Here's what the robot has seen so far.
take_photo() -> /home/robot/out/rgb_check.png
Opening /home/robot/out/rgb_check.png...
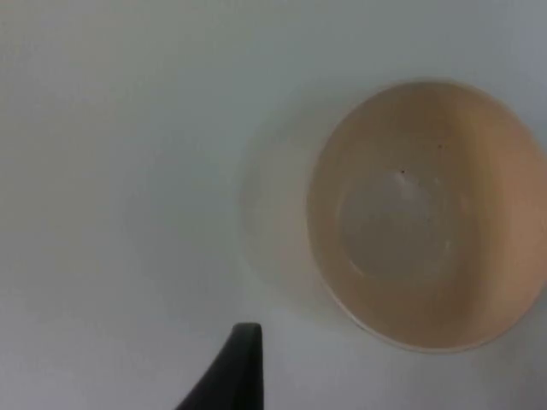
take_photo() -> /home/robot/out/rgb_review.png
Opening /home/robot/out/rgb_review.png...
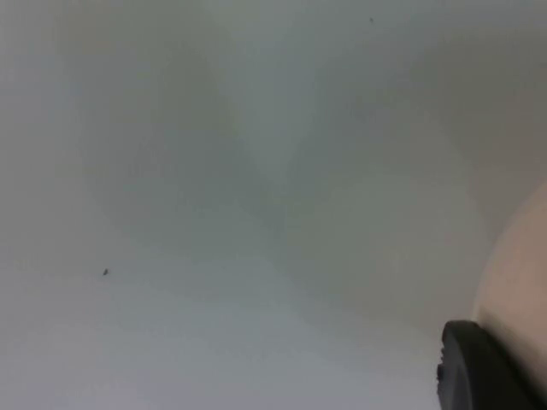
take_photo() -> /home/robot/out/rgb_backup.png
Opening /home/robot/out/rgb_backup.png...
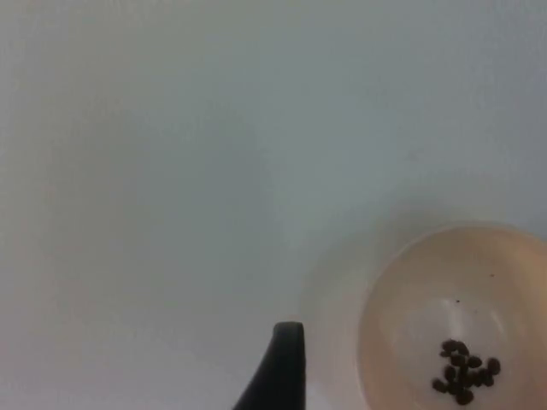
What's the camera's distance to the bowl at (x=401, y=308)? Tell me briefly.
Roughly 13.7 inches from the viewpoint.

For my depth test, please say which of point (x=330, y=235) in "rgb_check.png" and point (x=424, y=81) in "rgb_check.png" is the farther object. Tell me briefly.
point (x=330, y=235) in "rgb_check.png"

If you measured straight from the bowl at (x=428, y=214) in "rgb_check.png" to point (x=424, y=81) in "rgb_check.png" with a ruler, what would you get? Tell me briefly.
About 3.7 inches.

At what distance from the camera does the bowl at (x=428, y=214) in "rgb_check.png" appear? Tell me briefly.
Depth: 13.6 inches.

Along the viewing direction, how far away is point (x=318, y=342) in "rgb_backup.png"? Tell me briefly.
Approximately 13.7 inches.

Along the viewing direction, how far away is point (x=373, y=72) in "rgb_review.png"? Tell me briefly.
Maybe 7.7 inches.

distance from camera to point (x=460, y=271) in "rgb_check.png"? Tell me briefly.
Around 13.0 inches.

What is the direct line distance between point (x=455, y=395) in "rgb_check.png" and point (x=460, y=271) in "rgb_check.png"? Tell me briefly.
approx 3.1 inches

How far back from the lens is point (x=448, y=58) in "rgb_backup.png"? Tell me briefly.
It's about 15.4 inches away.

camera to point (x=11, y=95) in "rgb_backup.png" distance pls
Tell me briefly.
Depth: 14.8 inches.

